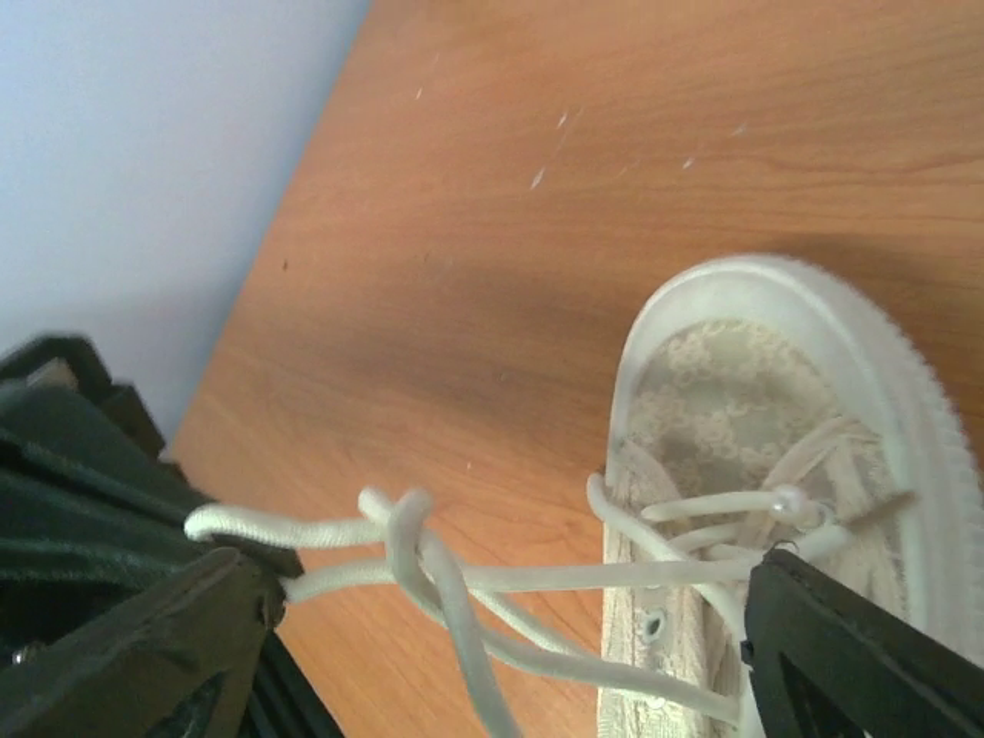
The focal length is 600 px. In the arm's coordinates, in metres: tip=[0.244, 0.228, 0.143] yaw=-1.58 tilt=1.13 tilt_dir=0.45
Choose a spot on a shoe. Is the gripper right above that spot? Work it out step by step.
Shoe: at (800, 400)
Where the gripper would land: (725, 622)
Error right in the image ≈ 0.025 m
Error up in the image ≈ 0.056 m
Image right, in the arm's axes = (cos(yaw), sin(yaw)) = (cos(-1.58), sin(-1.58)) = (-0.009, -1.000)
Image up, in the arm's axes = (-sin(yaw), cos(yaw)) = (1.000, -0.009)
Move = error right · image right + error up · image up = 0.025 · (-0.009, -1.000) + 0.056 · (1.000, -0.009) = (0.056, -0.026) m
New position = tip + move = (0.244, 0.228) + (0.056, -0.026) = (0.300, 0.202) m
Distance to move = √(0.056² + (-0.026)²) = 0.062 m
Lined up (within 0.02 m)? 0.062 ≥ 0.02, so no
